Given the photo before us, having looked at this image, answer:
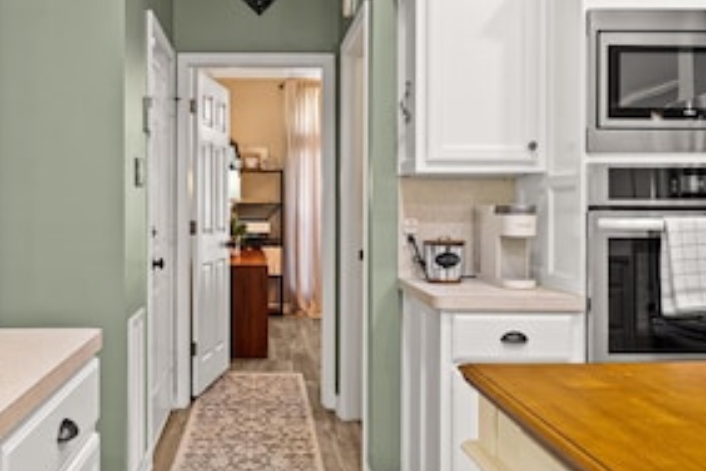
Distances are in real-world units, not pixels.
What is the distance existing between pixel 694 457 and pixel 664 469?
8 centimetres

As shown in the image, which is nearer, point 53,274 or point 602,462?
point 602,462

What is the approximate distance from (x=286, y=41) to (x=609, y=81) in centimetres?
249

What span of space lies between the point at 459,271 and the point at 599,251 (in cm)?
59

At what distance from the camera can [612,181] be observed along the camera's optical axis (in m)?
3.05

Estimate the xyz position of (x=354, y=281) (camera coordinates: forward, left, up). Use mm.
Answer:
(4792, 7, -263)

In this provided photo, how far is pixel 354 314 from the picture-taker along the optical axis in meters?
4.75

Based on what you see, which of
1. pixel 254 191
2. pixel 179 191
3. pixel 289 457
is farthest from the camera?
pixel 254 191

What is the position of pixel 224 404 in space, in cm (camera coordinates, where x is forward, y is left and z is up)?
(513, 81, -105)

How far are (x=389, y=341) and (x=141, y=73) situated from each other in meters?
1.61

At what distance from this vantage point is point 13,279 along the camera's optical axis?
3035mm

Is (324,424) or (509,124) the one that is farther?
(324,424)

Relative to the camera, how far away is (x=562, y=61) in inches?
128

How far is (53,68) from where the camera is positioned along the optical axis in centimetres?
304

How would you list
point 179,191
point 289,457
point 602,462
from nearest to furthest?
point 602,462 → point 289,457 → point 179,191

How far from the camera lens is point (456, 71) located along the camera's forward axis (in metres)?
3.33

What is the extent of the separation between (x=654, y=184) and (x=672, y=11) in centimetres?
61

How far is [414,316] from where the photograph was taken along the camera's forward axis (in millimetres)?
3409

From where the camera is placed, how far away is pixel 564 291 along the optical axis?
10.4ft

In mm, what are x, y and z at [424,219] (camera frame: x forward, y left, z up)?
(3654, -297, 73)

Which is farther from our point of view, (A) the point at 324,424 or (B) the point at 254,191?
(B) the point at 254,191

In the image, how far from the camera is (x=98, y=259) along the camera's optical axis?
3076mm

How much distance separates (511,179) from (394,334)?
84 centimetres
